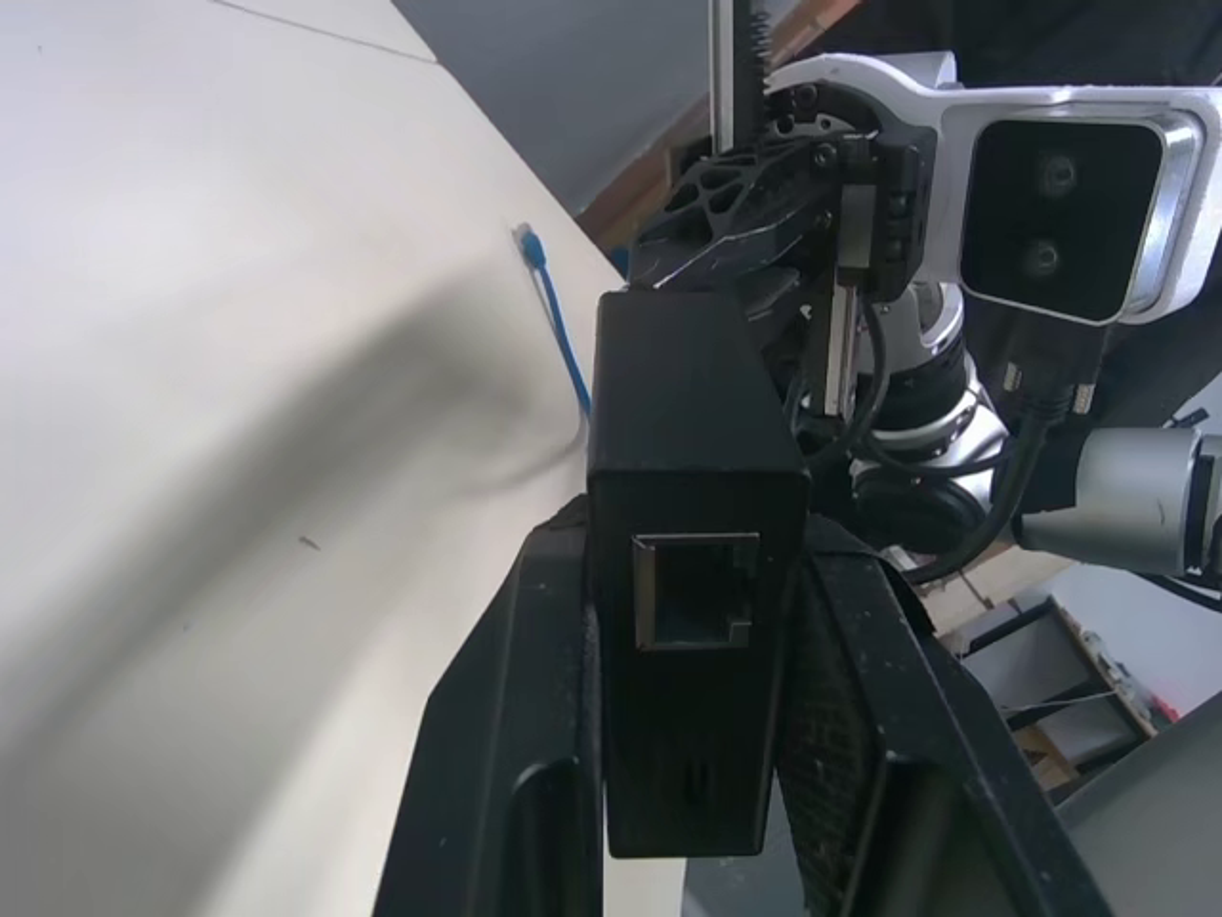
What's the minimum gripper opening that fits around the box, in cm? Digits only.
1.9
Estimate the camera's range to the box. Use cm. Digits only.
7.1
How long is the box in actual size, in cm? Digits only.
7.0
